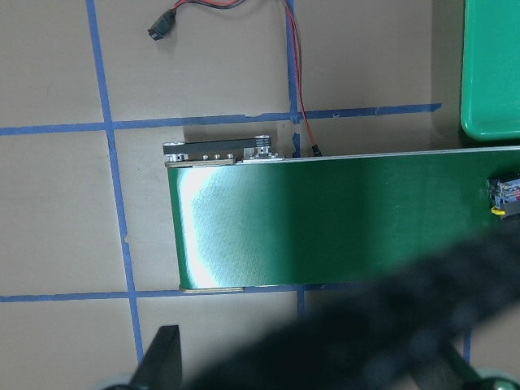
how far forward must the claw go to be level with the plug at x=163, y=24
(Unit: centimeters) Tell me briefly. 30.7 cm or so.
Sideways adjustment for the plug at x=163, y=24 (centimeters)? Tell me briefly. That's 13.0 cm left.
Which way, up or down in the wrist camera picture, should the jaws move so they point straight at the plug at x=163, y=24? Tell me briefly. The answer is up.
